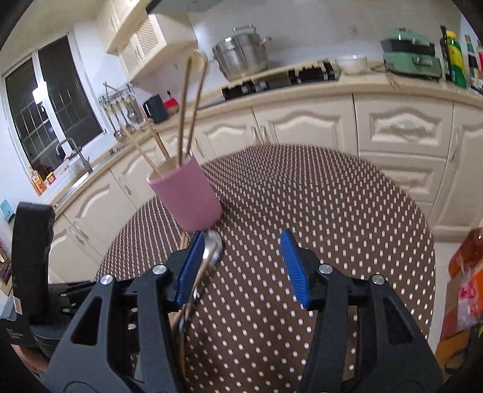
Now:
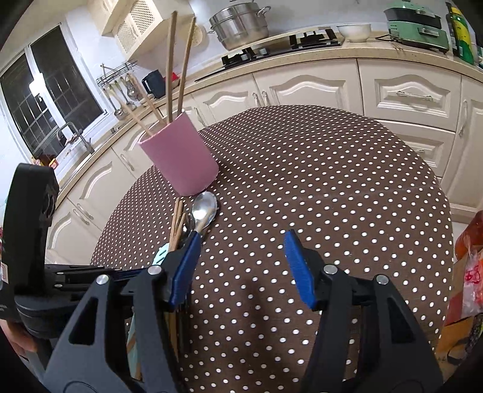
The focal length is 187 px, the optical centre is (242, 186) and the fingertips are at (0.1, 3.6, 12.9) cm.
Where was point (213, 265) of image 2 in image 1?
[220, 299]
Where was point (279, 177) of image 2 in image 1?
[279, 220]
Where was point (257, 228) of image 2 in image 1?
[259, 267]
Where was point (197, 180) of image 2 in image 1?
[201, 219]
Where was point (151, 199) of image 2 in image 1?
[154, 230]
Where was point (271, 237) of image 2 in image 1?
[272, 276]
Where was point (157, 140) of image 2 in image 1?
[167, 182]
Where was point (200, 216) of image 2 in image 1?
[206, 255]
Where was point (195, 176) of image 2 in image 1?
[200, 216]
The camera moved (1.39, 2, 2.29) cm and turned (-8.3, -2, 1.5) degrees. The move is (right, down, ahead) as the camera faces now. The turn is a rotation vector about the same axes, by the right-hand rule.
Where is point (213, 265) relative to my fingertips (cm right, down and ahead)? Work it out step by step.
In image 1: (220, 299)
Lens distortion: large, but it mostly cancels out here
Without the rotation = (220, 299) rotated by (8.3, 2, -1.5) degrees = (230, 265)
Shift in x = 230 − 213 = 17 px
Pixels from centre = 230 − 242 = -12 px
Depth = (focal length × move right − pixels from centre × move ahead) ÷ shift = (187 × 1.39 − (-12) × 2.29) ÷ 17 = (259.93 − (-27.48)) ÷ 17 = 287.41 ÷ 17 = 16.9 cm
Right of the camera ≈ -2.9 cm
Down from the camera ≈ 7.7 cm
From the fingertips = (right, down, depth) − fingertips = (-2.9, 7.7, 16.9) − (0.1, 3.6, 12.9) = (-3.0, 4.1, 4.0) cm
If I closed now, would that point be between the fingertips? no
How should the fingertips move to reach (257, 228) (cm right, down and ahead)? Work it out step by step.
In image 1: (259, 267)
Lens distortion: small
Without the rotation = (259, 267) rotated by (8.3, 2, -1.5) degrees = (266, 236)
Shift in x = 266 − 257 = 9 px, too small to triangulate
Depth by eye ≈ 18.6 cm
Right of the camera = (x − centre x) × depth ÷ focal length = (257 − 242) × 18.6 ÷ 187 = 1.5 cm
Down from the camera = (y − centre y) × depth ÷ focal length = (228 − 186) × 18.6 ÷ 187 = 4.2 cm
From the fingertips = (right, down, depth) − fingertips = (1.5, 4.2, 18.6) − (0.1, 3.6, 12.9) = (1.4, 0.6, 5.7) cm
If I closed now, would that point be between the fingertips? no
